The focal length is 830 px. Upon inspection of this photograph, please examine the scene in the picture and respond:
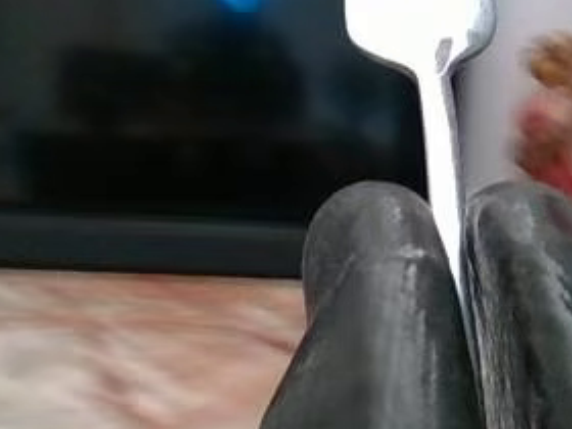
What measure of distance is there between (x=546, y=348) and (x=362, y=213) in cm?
3.1

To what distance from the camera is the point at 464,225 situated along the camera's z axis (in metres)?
0.094

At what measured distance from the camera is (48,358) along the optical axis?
654 mm

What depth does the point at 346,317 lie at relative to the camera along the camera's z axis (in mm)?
72

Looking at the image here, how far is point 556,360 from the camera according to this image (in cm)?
6.2

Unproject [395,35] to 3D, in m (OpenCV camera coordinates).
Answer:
(0.016, -0.026, 0.121)

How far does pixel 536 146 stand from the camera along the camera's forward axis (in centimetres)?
125.4

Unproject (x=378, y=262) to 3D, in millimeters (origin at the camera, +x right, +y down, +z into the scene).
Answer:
(9, 5, 78)

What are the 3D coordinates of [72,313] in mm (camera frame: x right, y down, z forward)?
(-203, 96, 790)

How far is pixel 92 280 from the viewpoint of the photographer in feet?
2.874

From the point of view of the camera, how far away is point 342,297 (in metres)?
0.075

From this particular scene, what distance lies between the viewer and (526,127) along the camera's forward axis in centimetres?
126.1

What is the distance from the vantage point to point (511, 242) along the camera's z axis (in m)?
0.077
